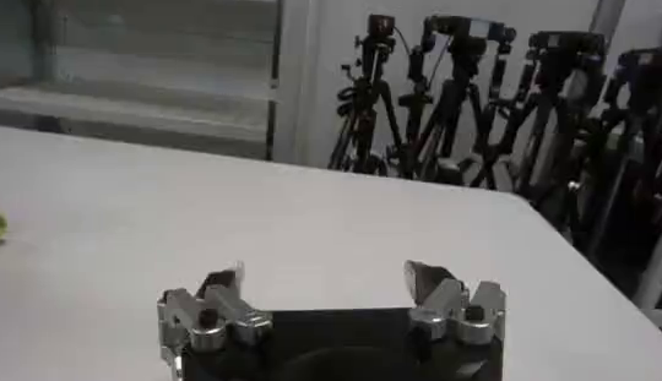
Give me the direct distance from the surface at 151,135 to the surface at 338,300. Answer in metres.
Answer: 1.31 metres
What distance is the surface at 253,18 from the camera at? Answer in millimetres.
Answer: 1334 millimetres
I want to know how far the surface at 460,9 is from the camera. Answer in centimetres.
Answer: 150 centimetres
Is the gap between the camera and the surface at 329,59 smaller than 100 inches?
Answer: yes
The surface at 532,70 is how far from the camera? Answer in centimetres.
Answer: 132 centimetres
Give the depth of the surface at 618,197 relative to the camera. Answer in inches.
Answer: 47 inches
